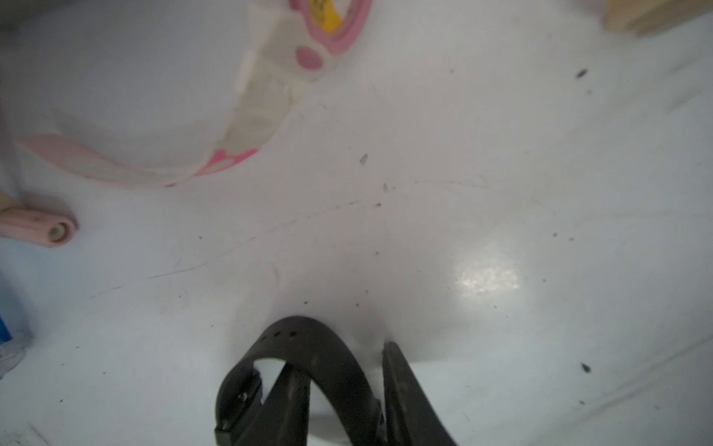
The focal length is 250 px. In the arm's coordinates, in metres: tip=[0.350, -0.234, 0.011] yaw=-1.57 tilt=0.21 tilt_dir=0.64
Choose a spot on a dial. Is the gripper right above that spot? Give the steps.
Dial: at (237, 401)
Spot straight below the gripper: (353, 359)
Error right in the picture ≈ -0.048 m
Error up in the picture ≈ -0.022 m
Picture right, in the arm's axes = (cos(yaw), sin(yaw)) = (cos(-1.57), sin(-1.57)) = (0.001, -1.000)
Picture up, in the arm's axes = (-sin(yaw), cos(yaw)) = (1.000, 0.001)
Move = error right × picture right + error up × picture up = -0.048 × (0.001, -1.000) + (-0.022) × (1.000, 0.001) = (-0.022, 0.048) m
Target = tip + move = (0.350, -0.234) + (-0.022, 0.048) = (0.328, -0.186) m
Length of the move = √((-0.022)² + 0.048²) = 0.053 m
Lined up (within 0.02 m)? 0.053 ≥ 0.02, so no
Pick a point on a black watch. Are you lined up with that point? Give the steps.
Black watch: at (308, 348)
Spot straight below the gripper: (353, 359)
Error right in the picture ≈ -0.015 m
Error up in the picture ≈ 0.012 m
Picture right, in the arm's axes = (cos(yaw), sin(yaw)) = (cos(-1.57), sin(-1.57)) = (0.001, -1.000)
Picture up, in the arm's axes = (-sin(yaw), cos(yaw)) = (1.000, 0.001)
Move = error right × picture right + error up × picture up = -0.015 × (0.001, -1.000) + 0.012 × (1.000, 0.001) = (0.012, 0.015) m
Target = tip + move = (0.350, -0.234) + (0.012, 0.015) = (0.362, -0.219) m
Length of the move = √(0.012² + 0.015²) = 0.019 m
Lined up (within 0.02 m)? 0.019 < 0.02, so yes
